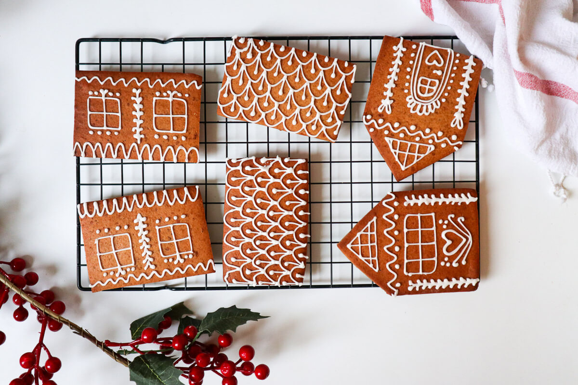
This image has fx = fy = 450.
Camera distance of the gingerbread cookie at (419, 103) (meters)? Leave out the unit.
Answer:
0.444
How far from the point at (382, 206) is the gingerbread cookie at (419, 103) (meters)? Leave out the unit.
Answer:
0.109
Between the point at (522, 261) and the point at (218, 9), how far is it (meters)? Leave out the unit.
Answer:
0.407
